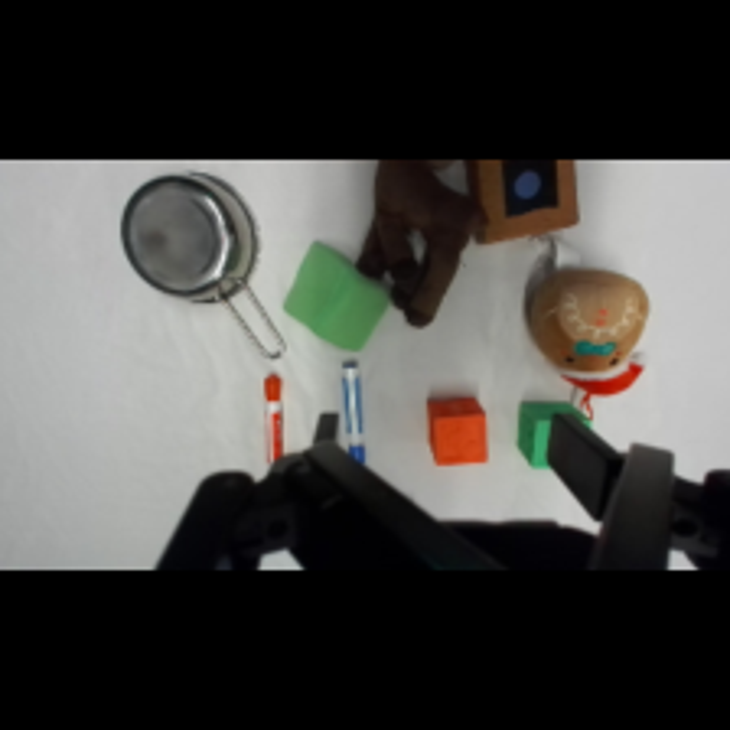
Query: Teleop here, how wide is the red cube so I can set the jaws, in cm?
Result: about 5.9 cm
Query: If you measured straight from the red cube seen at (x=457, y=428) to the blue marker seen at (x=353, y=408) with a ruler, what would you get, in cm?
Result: about 11.8 cm
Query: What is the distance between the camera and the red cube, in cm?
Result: about 42.3 cm
